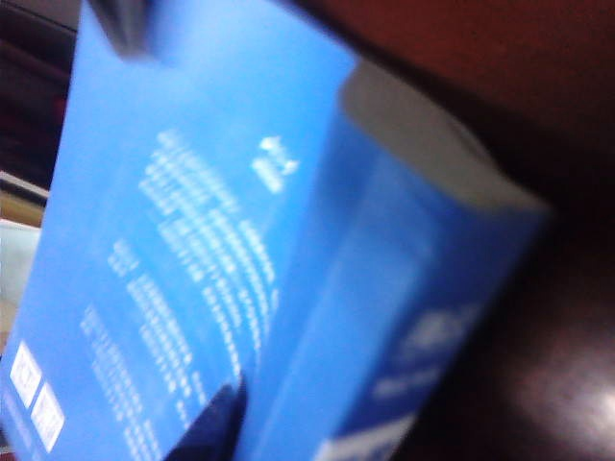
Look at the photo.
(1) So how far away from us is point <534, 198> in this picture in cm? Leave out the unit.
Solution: 8.2
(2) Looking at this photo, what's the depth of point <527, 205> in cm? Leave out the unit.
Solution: 8.2
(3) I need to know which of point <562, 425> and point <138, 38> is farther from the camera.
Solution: point <138, 38>
